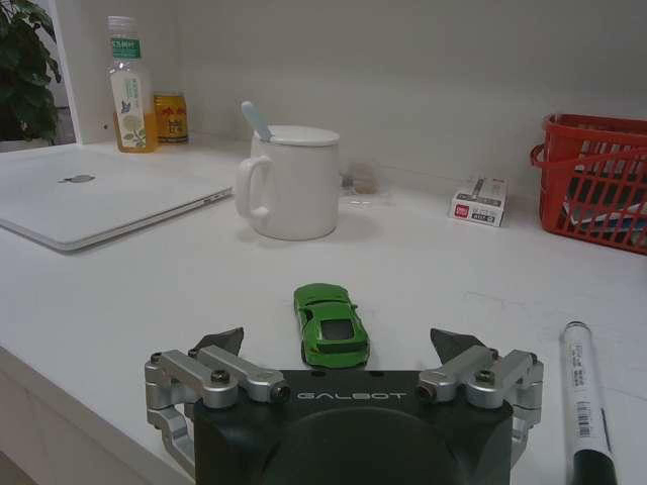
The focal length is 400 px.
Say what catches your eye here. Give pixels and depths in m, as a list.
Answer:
- mug (293, 181): 0.356 m

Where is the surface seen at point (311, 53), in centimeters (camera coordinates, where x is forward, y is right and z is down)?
(67.4, -1.1, -33.0)

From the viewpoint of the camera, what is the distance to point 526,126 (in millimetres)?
553

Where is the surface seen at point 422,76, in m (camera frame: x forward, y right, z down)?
(0.599, 0.157, -0.258)

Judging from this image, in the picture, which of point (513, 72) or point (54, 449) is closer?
point (54, 449)

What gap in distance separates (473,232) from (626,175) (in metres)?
0.15

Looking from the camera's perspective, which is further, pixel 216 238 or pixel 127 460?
pixel 216 238

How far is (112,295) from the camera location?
10.98 inches

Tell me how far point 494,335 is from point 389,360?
0.08 m

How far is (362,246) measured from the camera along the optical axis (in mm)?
380

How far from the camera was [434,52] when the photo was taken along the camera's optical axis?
579 mm

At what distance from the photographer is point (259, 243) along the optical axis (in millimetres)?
373

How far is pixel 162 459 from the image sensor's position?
0.553ft

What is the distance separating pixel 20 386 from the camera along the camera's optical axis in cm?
24.4

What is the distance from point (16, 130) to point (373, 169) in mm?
2453

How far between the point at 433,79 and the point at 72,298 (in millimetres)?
550

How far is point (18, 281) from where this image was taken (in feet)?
0.95

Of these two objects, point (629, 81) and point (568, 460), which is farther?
point (629, 81)
